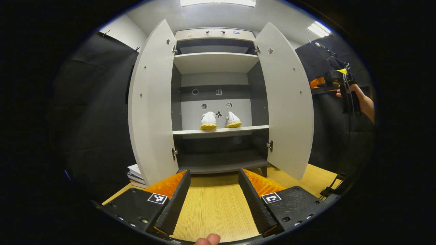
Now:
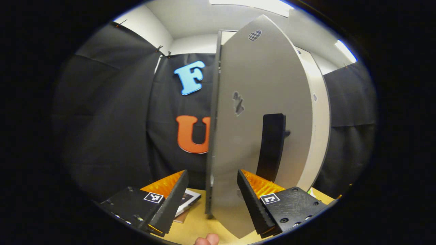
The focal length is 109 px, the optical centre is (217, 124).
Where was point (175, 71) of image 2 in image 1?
hidden
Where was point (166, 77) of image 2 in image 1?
hidden
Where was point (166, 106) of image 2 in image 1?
hidden
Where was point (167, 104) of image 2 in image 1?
hidden
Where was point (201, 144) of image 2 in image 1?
hidden
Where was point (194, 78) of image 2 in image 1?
hidden
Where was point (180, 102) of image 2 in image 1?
hidden
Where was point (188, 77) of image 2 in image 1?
hidden
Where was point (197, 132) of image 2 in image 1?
hidden
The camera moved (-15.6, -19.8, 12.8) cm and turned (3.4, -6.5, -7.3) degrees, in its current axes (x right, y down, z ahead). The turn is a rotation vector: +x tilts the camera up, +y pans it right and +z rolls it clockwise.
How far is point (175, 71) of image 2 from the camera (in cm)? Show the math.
Same point in image 1: hidden, so can't triangulate
Depth by eye ≈ 88.2 cm
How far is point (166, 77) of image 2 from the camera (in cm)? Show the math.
Same point in image 1: hidden, so can't triangulate
Depth by eye ≈ 85.8 cm
